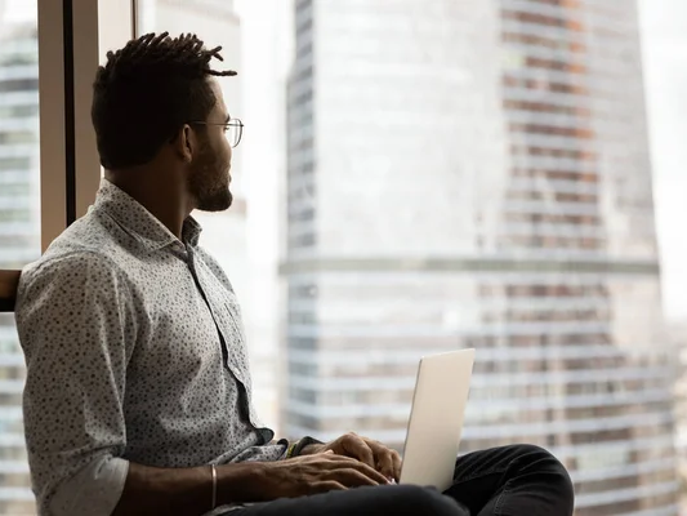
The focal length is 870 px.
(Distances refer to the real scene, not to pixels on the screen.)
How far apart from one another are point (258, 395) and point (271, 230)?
1.56 ft

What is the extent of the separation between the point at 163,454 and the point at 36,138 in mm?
907

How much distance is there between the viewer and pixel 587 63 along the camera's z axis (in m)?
2.43

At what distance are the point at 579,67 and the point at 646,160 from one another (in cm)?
32

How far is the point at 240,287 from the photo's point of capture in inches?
96.7

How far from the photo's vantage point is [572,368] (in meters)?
2.39

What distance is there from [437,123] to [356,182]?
0.28 m

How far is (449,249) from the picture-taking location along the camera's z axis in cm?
243

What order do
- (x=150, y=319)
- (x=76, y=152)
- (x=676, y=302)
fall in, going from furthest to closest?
1. (x=676, y=302)
2. (x=76, y=152)
3. (x=150, y=319)

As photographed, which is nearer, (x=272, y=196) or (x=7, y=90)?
(x=7, y=90)

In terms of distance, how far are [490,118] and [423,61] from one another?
0.81 feet

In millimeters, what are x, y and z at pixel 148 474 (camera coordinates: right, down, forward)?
(-278, 309, 1234)

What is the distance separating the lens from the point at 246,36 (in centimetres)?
247

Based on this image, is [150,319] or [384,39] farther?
[384,39]

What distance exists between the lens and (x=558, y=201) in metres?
2.44

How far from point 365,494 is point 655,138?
157 cm

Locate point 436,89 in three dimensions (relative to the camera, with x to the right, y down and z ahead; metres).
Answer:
(0.26, -0.47, 2.45)

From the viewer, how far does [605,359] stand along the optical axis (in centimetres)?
239

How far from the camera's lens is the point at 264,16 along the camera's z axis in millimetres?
2494

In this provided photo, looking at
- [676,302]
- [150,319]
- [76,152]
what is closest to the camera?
[150,319]

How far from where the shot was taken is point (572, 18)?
2.44 m

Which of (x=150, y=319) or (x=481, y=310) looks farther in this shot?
(x=481, y=310)

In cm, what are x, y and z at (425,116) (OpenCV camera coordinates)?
(23, -40, 244)
